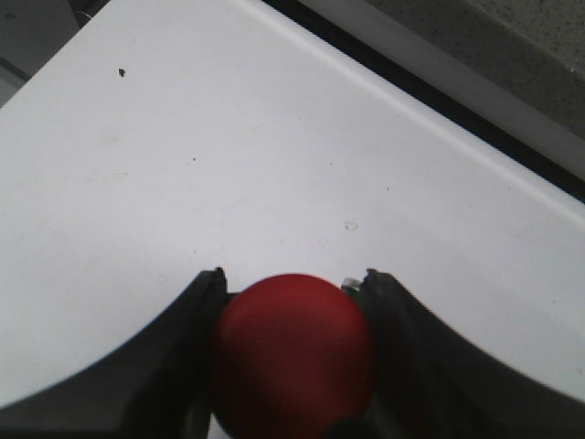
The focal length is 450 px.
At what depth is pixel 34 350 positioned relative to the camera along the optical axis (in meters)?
0.251

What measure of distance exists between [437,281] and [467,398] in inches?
9.87

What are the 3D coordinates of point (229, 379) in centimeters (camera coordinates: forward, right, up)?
(10.1, -1.4, -4.0)

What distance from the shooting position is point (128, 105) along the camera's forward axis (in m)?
0.302

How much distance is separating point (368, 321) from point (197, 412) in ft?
0.148

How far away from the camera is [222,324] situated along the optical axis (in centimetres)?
10.6

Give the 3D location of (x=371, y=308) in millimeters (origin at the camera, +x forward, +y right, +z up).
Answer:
(114, 20, -28)

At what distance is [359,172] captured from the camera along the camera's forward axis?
12.50 inches

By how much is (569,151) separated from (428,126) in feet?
0.319

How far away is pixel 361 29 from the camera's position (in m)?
0.330

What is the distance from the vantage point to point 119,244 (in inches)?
10.84

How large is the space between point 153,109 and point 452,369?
0.904 feet

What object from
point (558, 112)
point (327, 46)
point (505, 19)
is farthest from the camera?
point (327, 46)

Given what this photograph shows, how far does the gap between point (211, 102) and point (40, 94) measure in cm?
10.9

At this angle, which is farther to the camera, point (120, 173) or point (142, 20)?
point (142, 20)

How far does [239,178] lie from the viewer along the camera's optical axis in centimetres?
30.1

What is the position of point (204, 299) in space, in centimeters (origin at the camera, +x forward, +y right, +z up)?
(10.6, -2.1, -2.4)

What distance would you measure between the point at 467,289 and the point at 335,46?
0.202 metres

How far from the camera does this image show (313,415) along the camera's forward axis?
9.6 cm

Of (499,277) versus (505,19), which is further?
(499,277)

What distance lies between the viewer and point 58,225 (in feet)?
0.894

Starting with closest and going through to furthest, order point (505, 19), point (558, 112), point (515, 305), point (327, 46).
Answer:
point (505, 19)
point (558, 112)
point (515, 305)
point (327, 46)

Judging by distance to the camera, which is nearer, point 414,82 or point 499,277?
point 499,277
